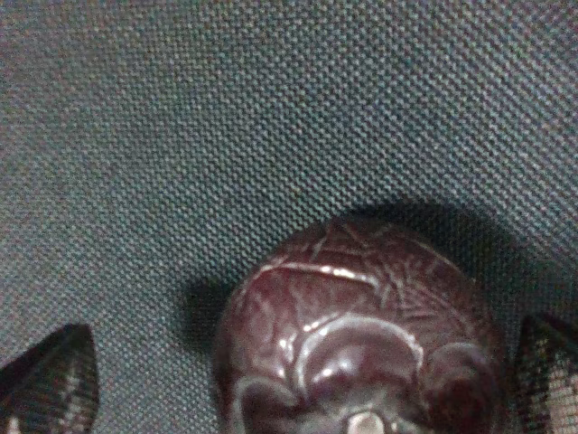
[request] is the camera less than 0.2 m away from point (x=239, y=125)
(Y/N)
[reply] Y
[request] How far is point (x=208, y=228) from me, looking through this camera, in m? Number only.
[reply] 0.143
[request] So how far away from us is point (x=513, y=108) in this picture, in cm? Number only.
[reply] 12.8
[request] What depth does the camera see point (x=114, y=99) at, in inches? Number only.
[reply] 5.3
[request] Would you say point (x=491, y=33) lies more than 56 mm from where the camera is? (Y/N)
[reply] Y
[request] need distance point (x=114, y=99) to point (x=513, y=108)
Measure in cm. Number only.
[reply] 9.5
